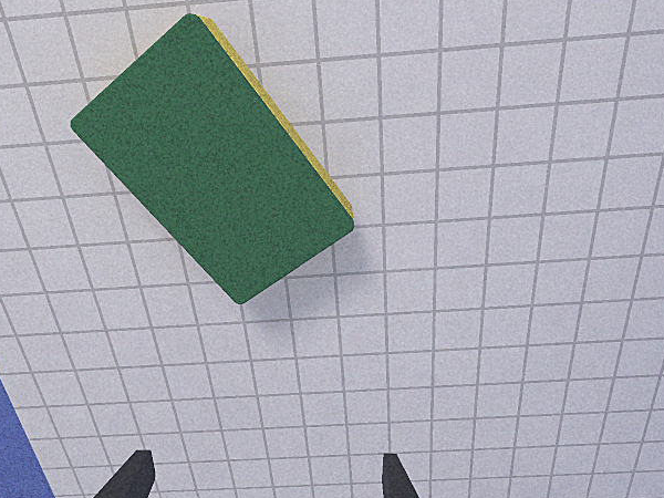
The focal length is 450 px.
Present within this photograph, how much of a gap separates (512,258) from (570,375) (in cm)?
9.2

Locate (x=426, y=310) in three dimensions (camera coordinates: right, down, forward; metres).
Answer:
(0.054, 0.035, 0.258)

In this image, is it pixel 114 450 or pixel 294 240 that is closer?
pixel 294 240

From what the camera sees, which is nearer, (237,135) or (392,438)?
(237,135)

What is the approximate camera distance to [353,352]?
0.270 metres

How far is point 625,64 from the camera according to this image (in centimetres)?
20.4

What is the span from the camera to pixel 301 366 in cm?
27.4

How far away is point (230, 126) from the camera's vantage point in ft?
0.617

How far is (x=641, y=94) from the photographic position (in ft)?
0.688

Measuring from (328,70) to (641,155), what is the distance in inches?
6.23

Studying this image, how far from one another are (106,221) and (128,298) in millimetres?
47

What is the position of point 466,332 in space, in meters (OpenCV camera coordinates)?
(0.079, 0.049, 0.264)

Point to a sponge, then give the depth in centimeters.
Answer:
[215, 161], 19.4 centimeters

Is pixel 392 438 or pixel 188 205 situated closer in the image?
pixel 188 205

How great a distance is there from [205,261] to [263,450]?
0.159m

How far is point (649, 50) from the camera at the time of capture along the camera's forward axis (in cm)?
20.2

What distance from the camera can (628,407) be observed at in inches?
11.30

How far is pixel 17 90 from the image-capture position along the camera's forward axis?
208 millimetres
